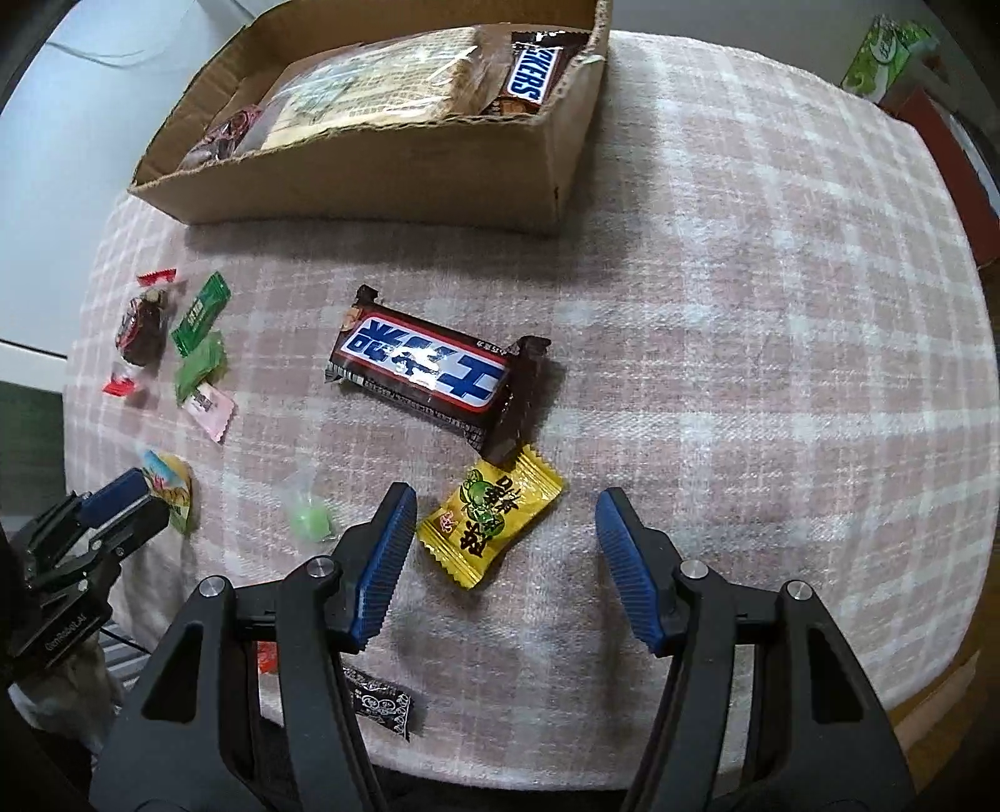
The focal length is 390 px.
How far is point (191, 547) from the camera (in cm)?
14.4
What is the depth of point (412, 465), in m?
0.13
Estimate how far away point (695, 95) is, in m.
0.13
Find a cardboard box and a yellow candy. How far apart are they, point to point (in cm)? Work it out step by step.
Cardboard box: at (505, 173), depth ≈ 9.8 cm
Yellow candy: at (494, 503), depth ≈ 11.5 cm
Offset across the image ≈ 9.7 cm
Depth offset = 11.5 − 9.8 = 1.7 cm
Total distance = √(offset across the image² + depth offset²) = √(9.7² + 1.7²) = 9.8 cm
